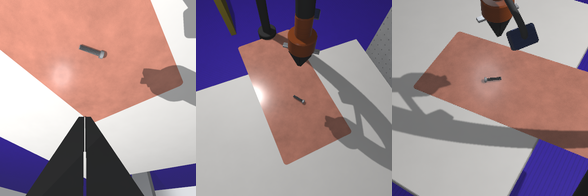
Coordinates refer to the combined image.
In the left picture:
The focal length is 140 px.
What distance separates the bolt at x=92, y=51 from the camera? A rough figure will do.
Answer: Approximately 0.28 m.
